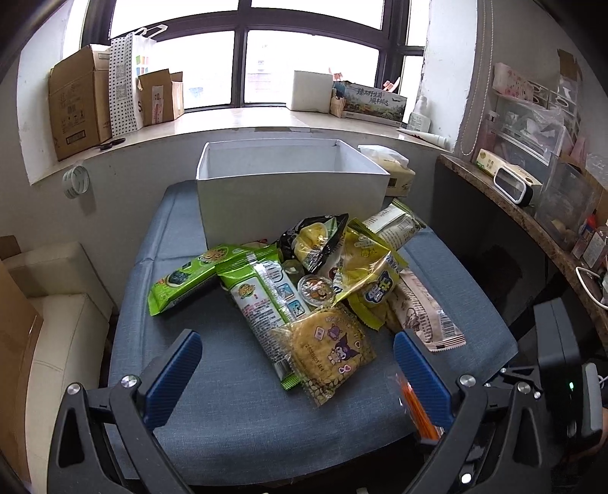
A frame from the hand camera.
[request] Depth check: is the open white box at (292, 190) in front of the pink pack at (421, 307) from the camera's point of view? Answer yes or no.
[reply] no
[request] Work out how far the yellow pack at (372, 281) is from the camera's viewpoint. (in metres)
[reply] 0.229 meters
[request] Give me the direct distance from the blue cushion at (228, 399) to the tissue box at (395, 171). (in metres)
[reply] 0.552 meters
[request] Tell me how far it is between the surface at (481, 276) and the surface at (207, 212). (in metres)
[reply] 1.438 meters
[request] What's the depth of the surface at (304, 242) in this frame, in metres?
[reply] 0.292 meters
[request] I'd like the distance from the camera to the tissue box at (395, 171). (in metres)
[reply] 0.496 meters
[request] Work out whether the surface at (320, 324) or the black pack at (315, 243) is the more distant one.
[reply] the black pack at (315, 243)
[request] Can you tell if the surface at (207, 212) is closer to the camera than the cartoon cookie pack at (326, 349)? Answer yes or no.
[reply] no
